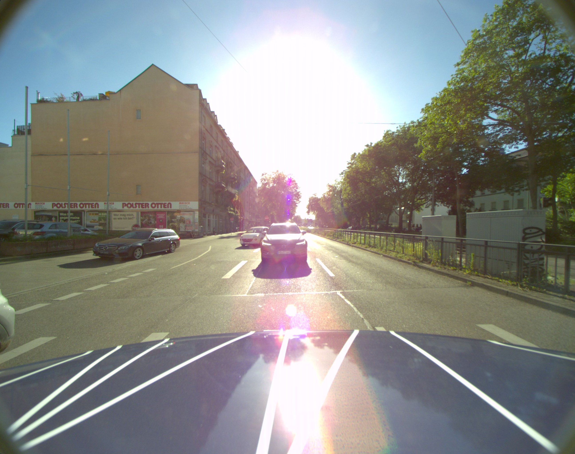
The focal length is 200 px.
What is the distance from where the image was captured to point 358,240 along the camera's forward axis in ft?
49.2

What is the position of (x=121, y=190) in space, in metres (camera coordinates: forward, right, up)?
(27.22, -22.56, 5.16)

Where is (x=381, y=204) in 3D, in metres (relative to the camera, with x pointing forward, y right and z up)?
(49.16, 22.65, 5.90)

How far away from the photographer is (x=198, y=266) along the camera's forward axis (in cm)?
882

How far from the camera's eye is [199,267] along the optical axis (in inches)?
333

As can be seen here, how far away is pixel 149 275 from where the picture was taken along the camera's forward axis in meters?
7.27

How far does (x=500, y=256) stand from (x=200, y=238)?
25856 mm

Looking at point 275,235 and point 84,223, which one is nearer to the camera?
point 275,235

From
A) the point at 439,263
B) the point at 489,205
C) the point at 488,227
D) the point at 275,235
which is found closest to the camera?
the point at 488,227

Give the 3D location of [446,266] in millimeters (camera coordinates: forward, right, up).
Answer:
(6358, 4963, -1182)

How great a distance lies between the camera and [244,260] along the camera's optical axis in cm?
987

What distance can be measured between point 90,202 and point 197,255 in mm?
27246

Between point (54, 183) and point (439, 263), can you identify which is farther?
point (54, 183)

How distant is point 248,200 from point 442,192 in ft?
150

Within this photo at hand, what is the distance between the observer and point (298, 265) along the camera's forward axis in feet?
26.9

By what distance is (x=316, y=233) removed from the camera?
106 feet

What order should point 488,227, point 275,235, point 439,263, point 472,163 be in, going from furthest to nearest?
point 472,163 → point 275,235 → point 439,263 → point 488,227

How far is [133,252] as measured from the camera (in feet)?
32.0

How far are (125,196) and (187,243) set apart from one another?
15.5 meters

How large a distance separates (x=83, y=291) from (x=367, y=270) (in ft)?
28.2

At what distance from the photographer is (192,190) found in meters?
26.3

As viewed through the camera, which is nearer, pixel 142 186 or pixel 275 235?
pixel 275 235

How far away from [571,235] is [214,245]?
4624 cm
